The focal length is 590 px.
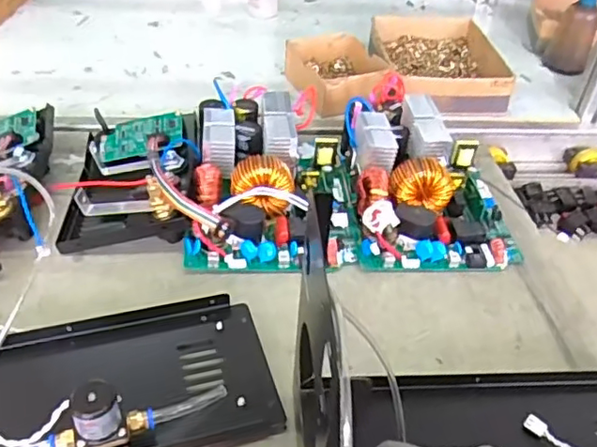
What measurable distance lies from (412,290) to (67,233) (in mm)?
338

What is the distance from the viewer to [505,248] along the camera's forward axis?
0.582m

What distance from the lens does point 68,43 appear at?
0.910 m

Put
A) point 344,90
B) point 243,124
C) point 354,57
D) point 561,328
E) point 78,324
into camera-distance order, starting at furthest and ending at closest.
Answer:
point 354,57
point 344,90
point 243,124
point 561,328
point 78,324

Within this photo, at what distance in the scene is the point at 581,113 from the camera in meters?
0.816

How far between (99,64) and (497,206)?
1.949 ft

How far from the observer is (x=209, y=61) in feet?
2.916

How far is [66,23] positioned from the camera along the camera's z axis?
0.953m

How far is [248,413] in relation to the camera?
43.2 cm

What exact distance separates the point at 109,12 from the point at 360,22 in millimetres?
428

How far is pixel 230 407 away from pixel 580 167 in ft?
1.954

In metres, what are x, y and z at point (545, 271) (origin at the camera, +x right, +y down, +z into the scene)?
(0.247, 0.048, 0.592)

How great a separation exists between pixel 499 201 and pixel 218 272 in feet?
1.046

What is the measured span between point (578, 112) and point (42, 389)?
2.452 feet

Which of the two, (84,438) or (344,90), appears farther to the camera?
(344,90)

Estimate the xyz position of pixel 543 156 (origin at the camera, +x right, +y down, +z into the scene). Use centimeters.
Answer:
(33.5, -9.2, 81.2)

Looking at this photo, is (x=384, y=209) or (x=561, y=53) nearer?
(x=384, y=209)

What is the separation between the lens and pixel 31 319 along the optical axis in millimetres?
501

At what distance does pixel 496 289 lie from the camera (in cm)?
56.9

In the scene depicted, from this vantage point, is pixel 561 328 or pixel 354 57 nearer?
pixel 561 328

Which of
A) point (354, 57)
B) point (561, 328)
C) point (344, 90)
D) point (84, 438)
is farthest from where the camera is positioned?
point (354, 57)

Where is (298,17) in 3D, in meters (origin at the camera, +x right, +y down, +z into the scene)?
(0.001, -0.364, 1.046)

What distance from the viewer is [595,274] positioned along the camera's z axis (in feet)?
2.302
